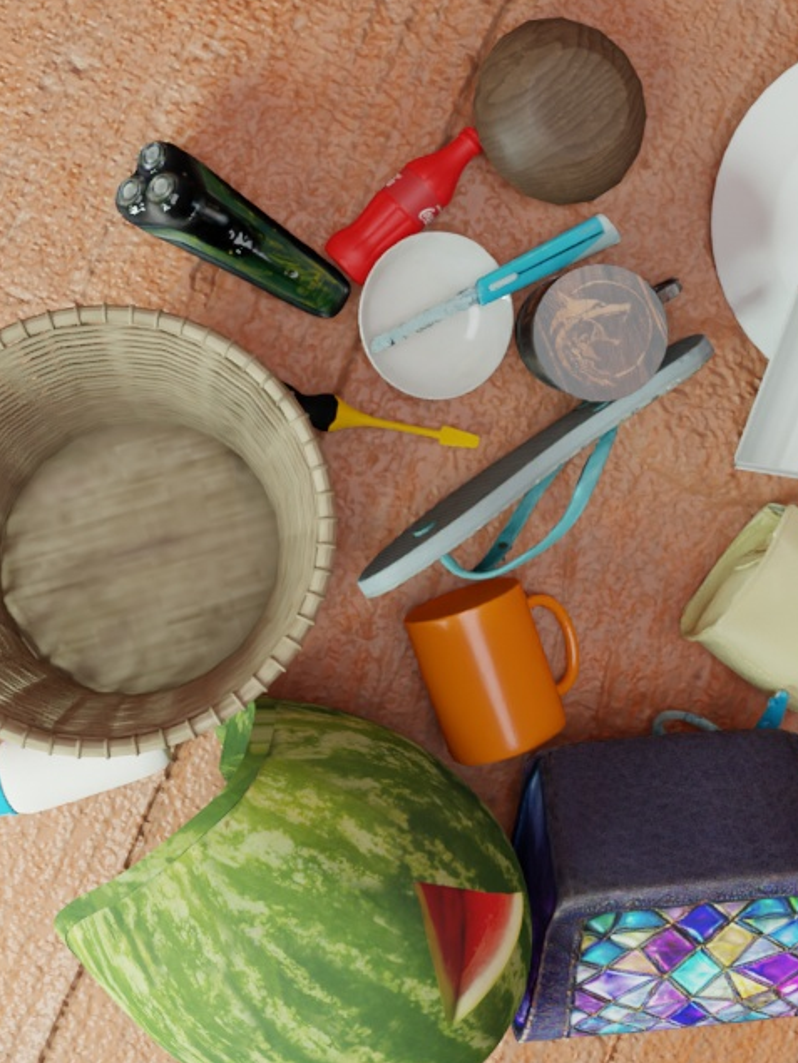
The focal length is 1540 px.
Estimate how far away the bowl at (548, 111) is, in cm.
95.2
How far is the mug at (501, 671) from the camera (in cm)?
97.7
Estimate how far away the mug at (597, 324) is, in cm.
94.3
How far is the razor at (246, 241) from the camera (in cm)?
92.8
